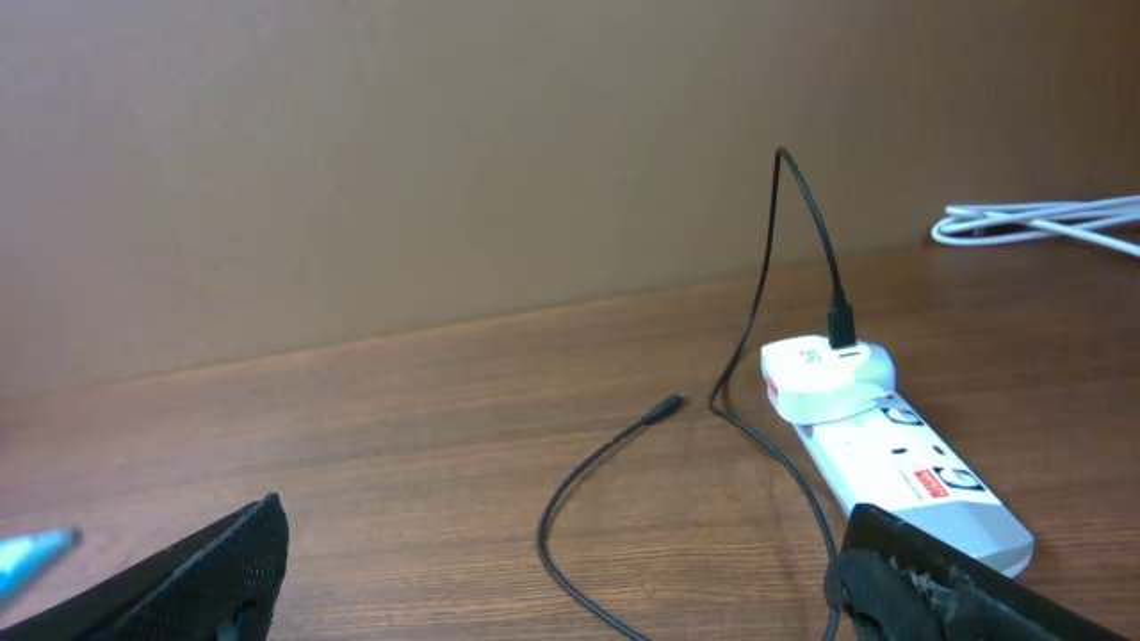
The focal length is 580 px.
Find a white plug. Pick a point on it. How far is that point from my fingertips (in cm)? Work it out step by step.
Where the fingertips would meet: pixel (563, 531), depth ≈ 9.5 cm
White plug: pixel (829, 383), depth ≈ 33.0 cm
Ahead = object depth - fingertip depth = 33.0 - 9.5 = 23.5 cm
Right of the fingertips ≈ 15.2 cm
Down from the fingertips ≈ 0.2 cm
Total distance = √(ahead² + right² + down²) = √(23.5² + 15.2² + 0.2²) = 28.0 cm
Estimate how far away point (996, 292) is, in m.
0.475
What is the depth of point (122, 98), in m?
0.570
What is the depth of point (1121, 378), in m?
0.358
